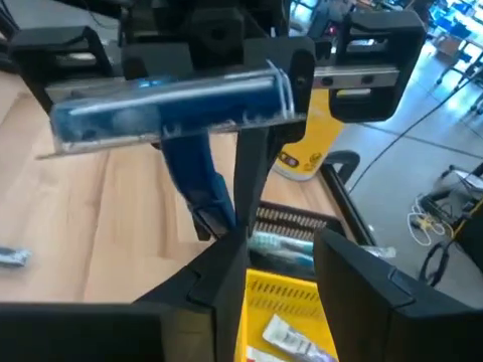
Input: What's the straight-line gap from fingertip to the yellow basket at <281, 296>? Tell me briefly.
Output: The gap from the gripper tips to the yellow basket at <281, 296> is around 27.0 cm.
